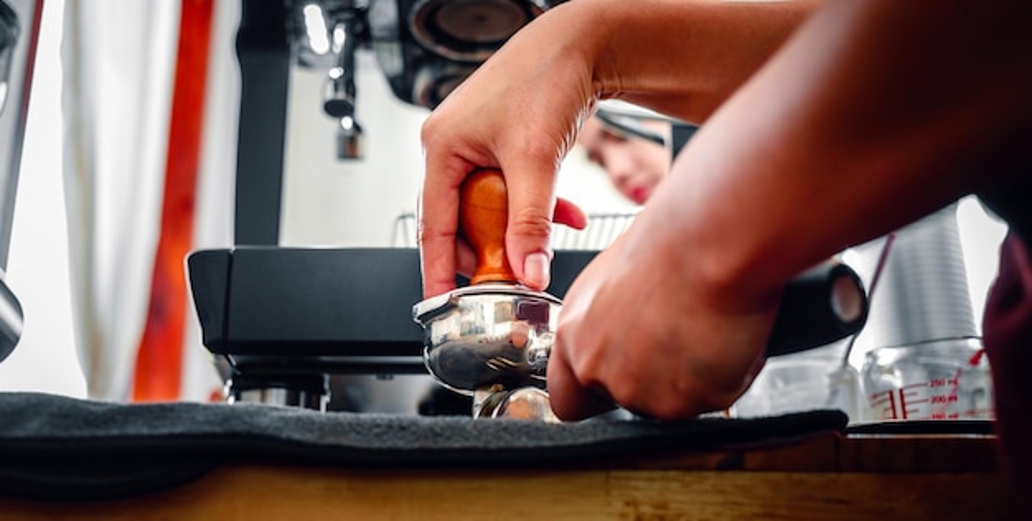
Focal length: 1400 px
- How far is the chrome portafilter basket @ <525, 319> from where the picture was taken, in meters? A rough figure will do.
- 0.65 m
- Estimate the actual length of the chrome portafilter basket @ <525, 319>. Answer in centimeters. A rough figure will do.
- 21 cm
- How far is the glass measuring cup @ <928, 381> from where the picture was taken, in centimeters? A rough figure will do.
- 86 cm
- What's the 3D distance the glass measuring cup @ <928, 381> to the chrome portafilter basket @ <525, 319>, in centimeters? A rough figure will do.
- 33 cm
